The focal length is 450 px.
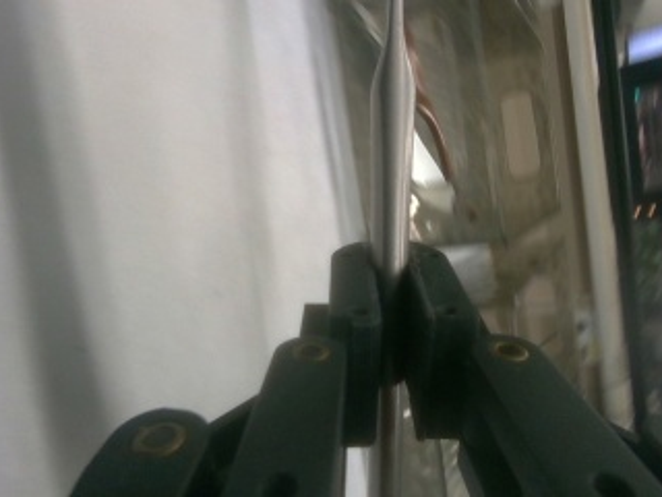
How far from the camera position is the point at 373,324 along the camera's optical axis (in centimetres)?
7.8

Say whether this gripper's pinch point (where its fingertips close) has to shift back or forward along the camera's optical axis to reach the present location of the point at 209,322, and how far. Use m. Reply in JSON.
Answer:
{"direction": "forward", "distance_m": 0.048}

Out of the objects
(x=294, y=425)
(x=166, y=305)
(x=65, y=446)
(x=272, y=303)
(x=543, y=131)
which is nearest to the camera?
(x=294, y=425)

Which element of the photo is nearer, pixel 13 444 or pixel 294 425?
pixel 294 425

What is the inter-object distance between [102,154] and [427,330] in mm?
108

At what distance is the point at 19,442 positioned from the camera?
0.110 metres

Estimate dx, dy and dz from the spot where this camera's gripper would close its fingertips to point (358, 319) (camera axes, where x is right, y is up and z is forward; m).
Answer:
(-0.007, -0.004, -0.033)

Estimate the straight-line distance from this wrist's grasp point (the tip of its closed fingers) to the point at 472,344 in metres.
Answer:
0.039

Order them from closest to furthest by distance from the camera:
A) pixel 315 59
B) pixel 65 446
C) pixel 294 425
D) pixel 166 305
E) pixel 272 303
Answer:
pixel 294 425 → pixel 65 446 → pixel 166 305 → pixel 272 303 → pixel 315 59

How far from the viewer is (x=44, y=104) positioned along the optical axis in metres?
0.121

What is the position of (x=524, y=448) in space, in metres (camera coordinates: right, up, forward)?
(0.023, -0.024, 0.053)

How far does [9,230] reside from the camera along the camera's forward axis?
11.2 centimetres

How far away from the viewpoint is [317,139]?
224 mm

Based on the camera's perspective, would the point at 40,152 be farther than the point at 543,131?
No

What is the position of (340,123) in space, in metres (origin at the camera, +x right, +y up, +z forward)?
(0.005, 0.067, 0.242)

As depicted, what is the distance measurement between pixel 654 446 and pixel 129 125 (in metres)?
0.149

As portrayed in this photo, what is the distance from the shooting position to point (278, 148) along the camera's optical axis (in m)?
0.199

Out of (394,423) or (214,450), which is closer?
(214,450)

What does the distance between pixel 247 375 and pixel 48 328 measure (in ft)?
0.243

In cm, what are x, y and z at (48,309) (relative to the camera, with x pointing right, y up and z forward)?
(-7.3, -1.6, 11.8)

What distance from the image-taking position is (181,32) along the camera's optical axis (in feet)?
0.526

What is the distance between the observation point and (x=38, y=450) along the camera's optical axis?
0.113 m

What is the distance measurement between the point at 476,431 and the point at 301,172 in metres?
0.158

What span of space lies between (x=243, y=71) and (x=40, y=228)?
103mm

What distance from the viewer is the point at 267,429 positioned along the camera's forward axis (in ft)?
0.185

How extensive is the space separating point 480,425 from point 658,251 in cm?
161.5

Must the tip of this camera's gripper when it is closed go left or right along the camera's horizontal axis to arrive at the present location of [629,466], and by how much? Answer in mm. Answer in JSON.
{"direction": "right", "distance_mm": 21}
